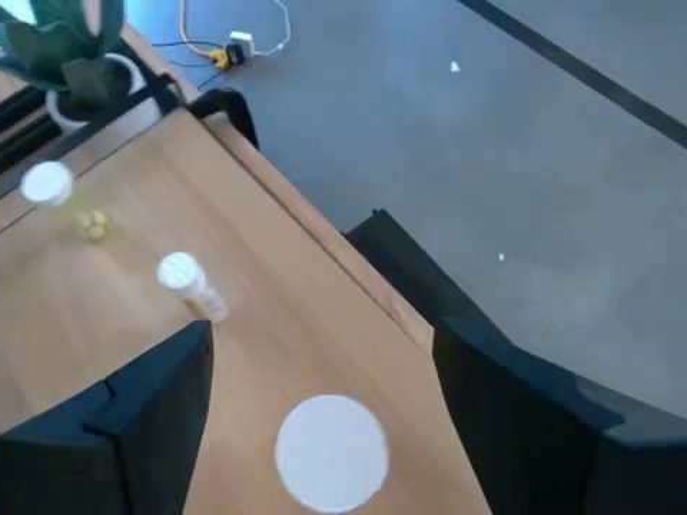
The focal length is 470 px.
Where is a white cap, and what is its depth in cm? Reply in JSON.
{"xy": [46, 183], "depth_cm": 26.2}
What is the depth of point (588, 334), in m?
1.186
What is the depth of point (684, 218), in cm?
128.7
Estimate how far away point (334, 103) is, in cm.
154.1
